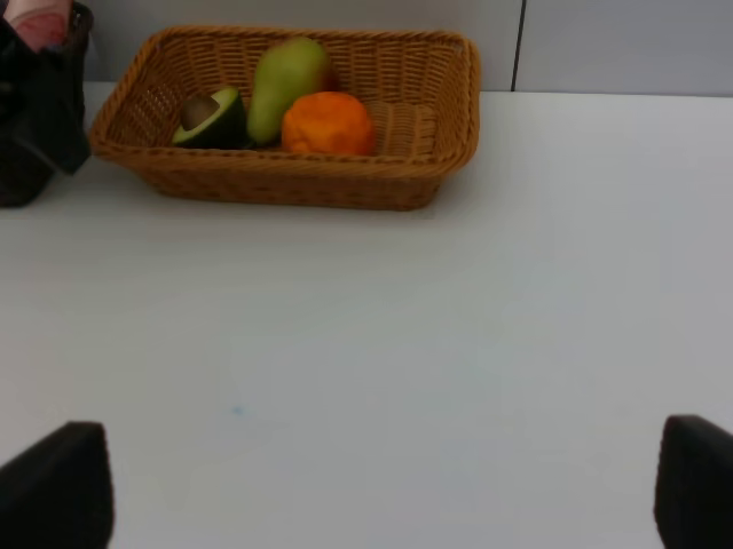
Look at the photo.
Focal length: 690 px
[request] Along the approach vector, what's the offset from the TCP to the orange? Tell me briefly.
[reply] About 43.9 centimeters along the axis.
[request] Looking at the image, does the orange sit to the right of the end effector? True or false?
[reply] False.
